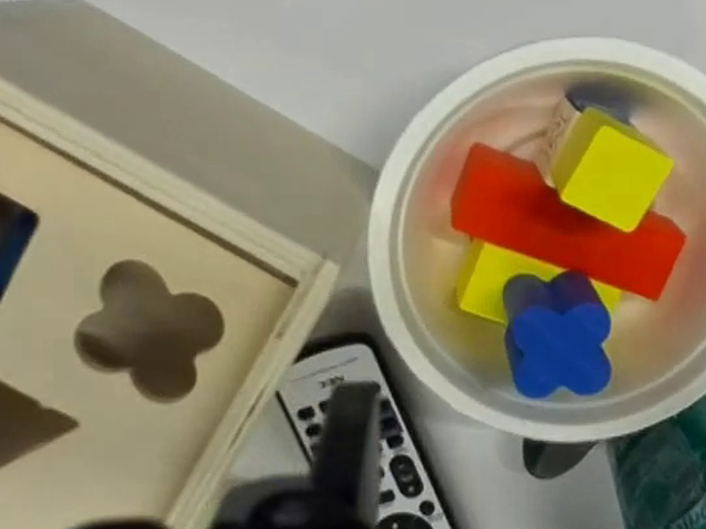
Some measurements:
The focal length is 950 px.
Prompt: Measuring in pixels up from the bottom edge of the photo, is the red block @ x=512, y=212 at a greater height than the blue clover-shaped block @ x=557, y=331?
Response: yes

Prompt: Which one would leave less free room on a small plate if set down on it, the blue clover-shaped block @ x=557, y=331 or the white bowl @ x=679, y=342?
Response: the white bowl

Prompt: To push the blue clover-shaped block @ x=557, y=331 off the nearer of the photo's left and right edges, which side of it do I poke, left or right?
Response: left

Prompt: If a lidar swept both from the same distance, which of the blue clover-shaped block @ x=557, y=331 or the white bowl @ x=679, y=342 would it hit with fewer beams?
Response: the blue clover-shaped block

